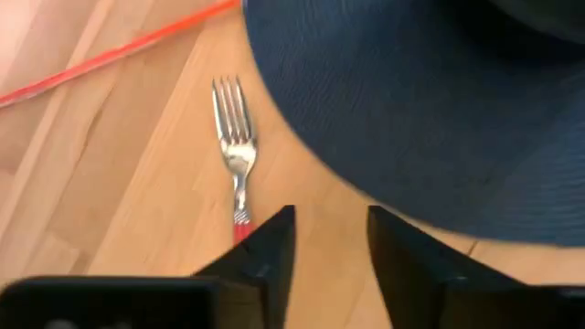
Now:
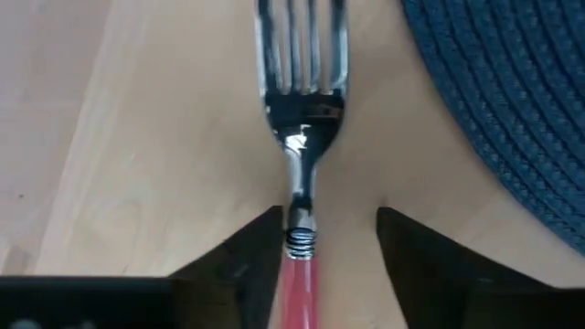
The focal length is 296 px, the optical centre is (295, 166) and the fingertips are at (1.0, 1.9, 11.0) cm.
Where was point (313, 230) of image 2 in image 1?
[248, 209]
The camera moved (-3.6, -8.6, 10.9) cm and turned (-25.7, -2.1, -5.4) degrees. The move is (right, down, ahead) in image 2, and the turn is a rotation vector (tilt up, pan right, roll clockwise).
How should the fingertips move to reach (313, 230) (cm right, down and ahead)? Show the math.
In image 1: (248, 209)
Lens distortion: small
With the camera's turn undone = (248, 209) rotated by (25.7, 2.1, 5.4) degrees = (260, 69)
Disparity in y = 69 − 230 = -161 px
Pixels from centre = 69 − 166 = -97 px
Depth = (focal length × move down − pixels from centre × move ahead) / disparity = (296 × (-8.6) − (-97) × 10.9) / (-161) = (-2545.6 − (-1057.3)) / (-161) = -1488.3 / (-161) = 9.2 cm
Right of the camera = (x − centre x) × depth / focal length = (313 − 295) × 9.2 / 296 = 0.6 cm
Down from the camera = (y − centre y) × depth / focal length = (230 − 166) × 9.2 / 296 = 2.0 cm
From the fingertips = (right, down, depth) − fingertips = (0.6, 2.0, 9.2) − (1.0, 1.9, 11.0) = (-0.4, 0.1, -1.8) cm
Between the fingers? yes
